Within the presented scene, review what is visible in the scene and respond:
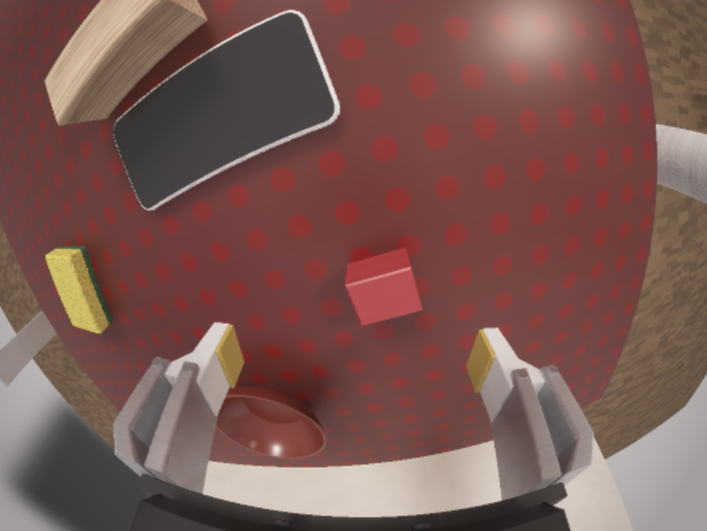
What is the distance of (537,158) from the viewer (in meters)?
0.150

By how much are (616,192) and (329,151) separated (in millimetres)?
216

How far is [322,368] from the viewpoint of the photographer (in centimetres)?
23.6

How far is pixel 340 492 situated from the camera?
14.53 inches

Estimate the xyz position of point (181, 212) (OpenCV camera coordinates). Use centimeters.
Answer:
(-12.1, -3.7, 17.7)

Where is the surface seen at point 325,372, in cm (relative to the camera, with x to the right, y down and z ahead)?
(-2.4, 9.2, 23.8)

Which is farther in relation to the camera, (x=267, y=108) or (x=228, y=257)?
(x=228, y=257)

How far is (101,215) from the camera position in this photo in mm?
179

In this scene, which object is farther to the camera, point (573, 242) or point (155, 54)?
point (573, 242)

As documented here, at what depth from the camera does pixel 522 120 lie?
14.1 centimetres

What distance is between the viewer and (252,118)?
142 mm

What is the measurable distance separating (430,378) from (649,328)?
2294mm

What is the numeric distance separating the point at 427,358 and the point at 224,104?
0.770ft

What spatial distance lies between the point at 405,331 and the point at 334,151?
137 mm

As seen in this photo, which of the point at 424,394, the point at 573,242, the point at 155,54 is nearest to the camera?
the point at 155,54

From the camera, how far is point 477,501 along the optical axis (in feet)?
0.962

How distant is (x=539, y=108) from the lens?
0.445 feet
